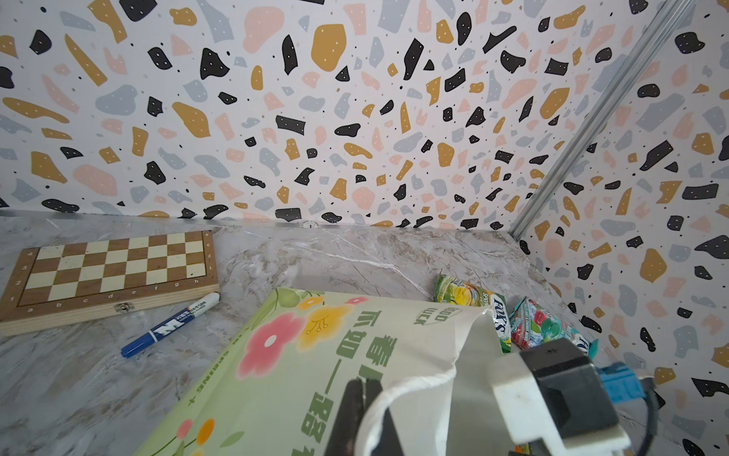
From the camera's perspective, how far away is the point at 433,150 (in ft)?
2.05

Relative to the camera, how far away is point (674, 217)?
0.53m

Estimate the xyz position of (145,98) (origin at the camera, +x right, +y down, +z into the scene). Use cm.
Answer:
(-33.9, -18.8, 44.1)

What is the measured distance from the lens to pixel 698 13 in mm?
510

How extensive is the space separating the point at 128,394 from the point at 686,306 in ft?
2.96

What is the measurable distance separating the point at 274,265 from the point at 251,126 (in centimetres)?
23.9

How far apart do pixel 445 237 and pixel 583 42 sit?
0.46 metres

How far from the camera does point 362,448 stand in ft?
0.21

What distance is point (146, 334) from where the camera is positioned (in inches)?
14.53

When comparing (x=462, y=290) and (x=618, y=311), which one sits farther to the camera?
(x=618, y=311)

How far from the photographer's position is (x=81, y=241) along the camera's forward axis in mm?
462

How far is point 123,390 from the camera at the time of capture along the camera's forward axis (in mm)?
332

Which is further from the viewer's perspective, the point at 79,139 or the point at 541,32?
the point at 541,32

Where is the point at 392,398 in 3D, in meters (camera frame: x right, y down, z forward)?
(0.008, 0.049, 0.083)

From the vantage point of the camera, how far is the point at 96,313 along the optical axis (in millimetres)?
374

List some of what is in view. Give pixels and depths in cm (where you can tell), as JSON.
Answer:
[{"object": "chessboard", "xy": [112, 270], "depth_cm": 40.7}, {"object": "cord", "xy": [405, 385]}, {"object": "marker", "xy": [170, 324], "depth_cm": 38.4}]

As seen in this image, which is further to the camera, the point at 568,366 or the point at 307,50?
the point at 307,50

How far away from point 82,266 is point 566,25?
88.7cm
